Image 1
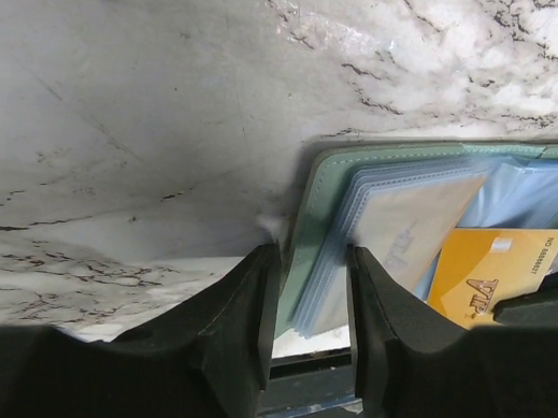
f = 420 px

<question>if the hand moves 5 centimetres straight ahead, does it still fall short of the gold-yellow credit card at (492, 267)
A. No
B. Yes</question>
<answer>A</answer>
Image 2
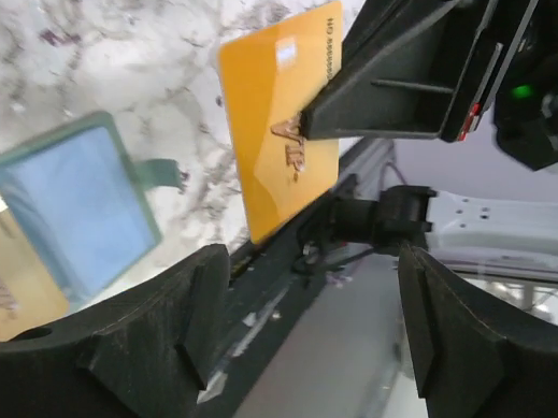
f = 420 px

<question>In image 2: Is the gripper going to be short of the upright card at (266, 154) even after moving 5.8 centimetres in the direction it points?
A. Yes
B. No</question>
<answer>B</answer>
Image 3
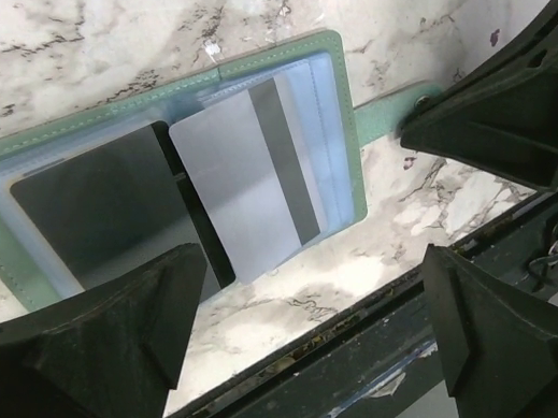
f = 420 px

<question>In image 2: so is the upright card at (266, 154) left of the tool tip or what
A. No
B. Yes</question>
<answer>B</answer>
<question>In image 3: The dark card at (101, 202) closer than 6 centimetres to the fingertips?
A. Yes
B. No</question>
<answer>B</answer>
